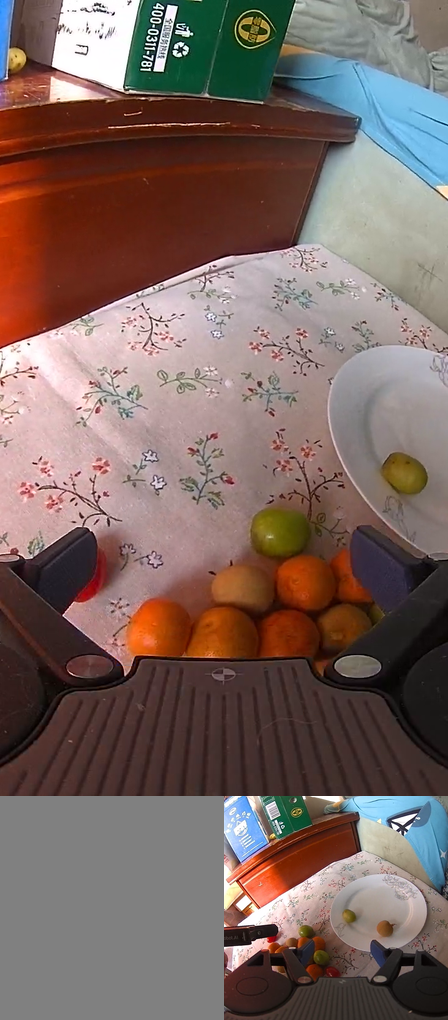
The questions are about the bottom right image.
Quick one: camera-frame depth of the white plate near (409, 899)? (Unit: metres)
0.246 metres
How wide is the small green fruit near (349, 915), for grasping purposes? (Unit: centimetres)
3.0 centimetres
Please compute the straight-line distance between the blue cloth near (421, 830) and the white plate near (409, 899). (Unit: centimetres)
15.4 centimetres
